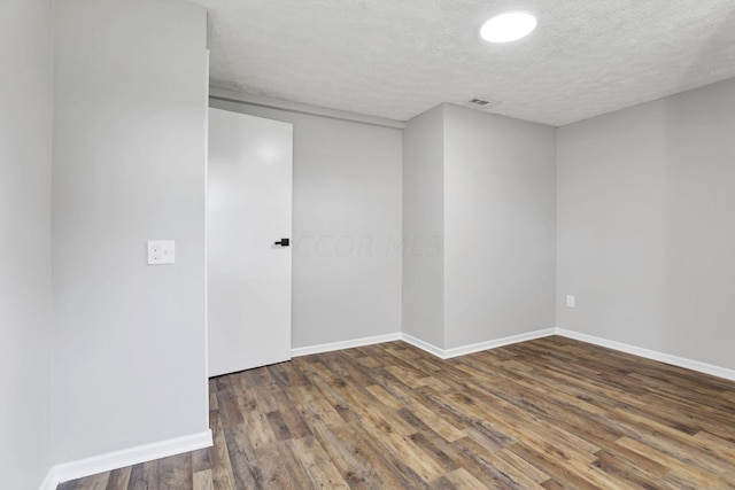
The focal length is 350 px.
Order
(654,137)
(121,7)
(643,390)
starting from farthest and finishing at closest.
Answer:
(654,137)
(643,390)
(121,7)

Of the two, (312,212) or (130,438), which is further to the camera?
(312,212)

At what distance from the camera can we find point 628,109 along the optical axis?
3467 mm

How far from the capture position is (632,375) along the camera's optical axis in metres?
2.93

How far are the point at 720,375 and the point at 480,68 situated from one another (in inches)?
125

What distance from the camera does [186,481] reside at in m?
1.68

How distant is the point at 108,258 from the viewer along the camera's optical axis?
1.75 m

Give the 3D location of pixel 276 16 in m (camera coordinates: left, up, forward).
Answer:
(0.53, 1.33, 2.04)

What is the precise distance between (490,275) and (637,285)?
4.54ft

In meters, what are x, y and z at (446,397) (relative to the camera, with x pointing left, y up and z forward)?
(-0.57, -1.11, 2.56)

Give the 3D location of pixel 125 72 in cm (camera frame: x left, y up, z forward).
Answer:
(123, 88, 179)

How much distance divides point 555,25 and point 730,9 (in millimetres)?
896

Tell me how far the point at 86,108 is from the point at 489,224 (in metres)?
3.33

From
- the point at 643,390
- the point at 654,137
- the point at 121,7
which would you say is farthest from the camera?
the point at 654,137

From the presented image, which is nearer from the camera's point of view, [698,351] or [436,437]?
[436,437]

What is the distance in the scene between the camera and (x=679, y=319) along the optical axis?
10.3ft

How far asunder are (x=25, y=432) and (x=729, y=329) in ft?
14.9

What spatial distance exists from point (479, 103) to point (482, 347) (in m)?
2.43

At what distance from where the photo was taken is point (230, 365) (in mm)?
2963

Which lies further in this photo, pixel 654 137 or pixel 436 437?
pixel 654 137

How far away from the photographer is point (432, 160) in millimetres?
3531

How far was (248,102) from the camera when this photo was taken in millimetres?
3178

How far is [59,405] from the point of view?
1675mm
